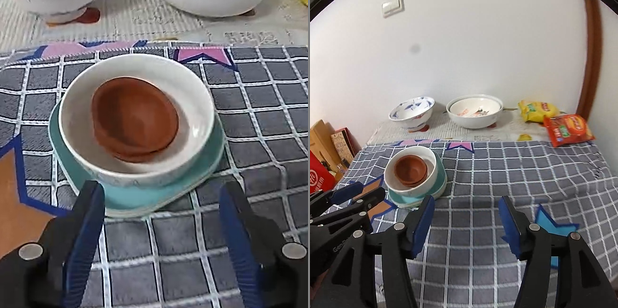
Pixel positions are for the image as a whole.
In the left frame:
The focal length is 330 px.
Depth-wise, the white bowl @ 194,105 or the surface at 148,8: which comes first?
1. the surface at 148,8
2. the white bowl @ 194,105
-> 2
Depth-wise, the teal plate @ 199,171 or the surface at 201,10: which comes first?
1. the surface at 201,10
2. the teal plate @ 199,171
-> 2
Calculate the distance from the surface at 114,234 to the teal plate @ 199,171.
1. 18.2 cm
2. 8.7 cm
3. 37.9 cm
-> 2
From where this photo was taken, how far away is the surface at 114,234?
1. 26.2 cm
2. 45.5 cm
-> 1
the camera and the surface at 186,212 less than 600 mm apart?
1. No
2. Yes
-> 2
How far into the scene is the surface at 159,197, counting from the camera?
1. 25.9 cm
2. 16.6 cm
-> 1
